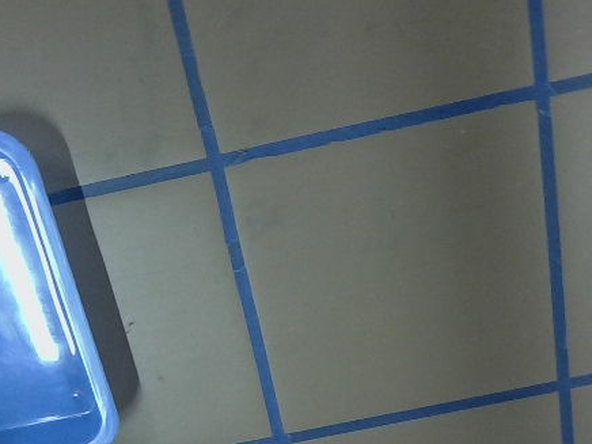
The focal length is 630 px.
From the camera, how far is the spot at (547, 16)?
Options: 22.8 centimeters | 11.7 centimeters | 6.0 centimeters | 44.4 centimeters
44.4 centimeters
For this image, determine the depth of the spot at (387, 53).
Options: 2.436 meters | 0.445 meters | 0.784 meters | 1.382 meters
0.445 meters
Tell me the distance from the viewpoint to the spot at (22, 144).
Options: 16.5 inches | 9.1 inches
16.5 inches
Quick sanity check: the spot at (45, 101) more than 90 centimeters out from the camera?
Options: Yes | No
No
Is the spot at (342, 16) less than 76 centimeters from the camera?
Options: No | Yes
Yes
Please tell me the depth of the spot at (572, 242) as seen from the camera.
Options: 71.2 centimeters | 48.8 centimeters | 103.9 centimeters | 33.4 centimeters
48.8 centimeters
